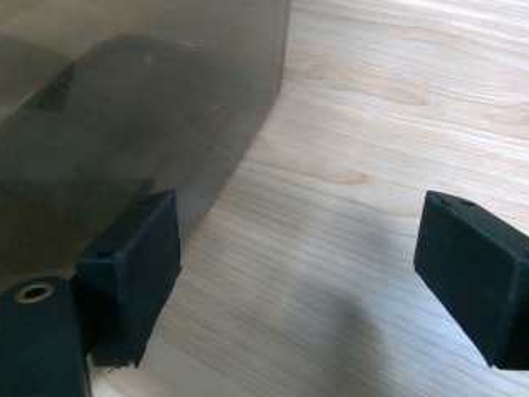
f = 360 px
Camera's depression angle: 57°
